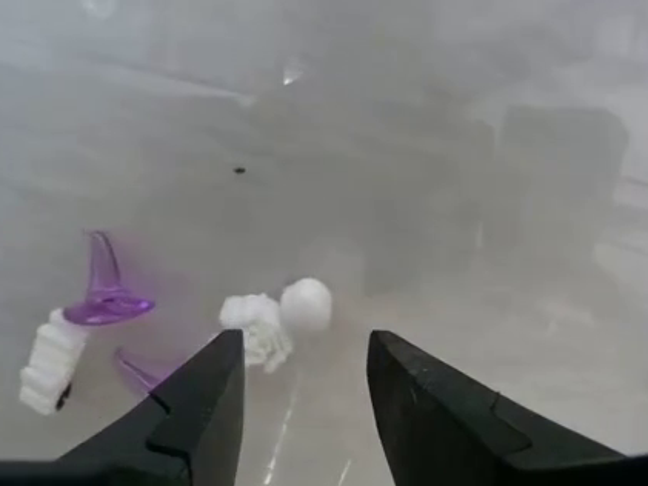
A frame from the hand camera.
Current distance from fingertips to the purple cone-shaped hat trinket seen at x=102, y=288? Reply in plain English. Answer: From the end effector fingertips to the purple cone-shaped hat trinket seen at x=102, y=288 it is 2.5 inches.
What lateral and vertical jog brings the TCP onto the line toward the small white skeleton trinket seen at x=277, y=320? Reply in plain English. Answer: The end effector points straight at the small white skeleton trinket seen at x=277, y=320 after shifting 0.4 inches left and 0.0 inches up.
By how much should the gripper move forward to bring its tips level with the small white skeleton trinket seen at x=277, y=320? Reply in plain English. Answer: The small white skeleton trinket seen at x=277, y=320 lies ahead of the gripper tips, along the gripper axis, by 0.8 inches.
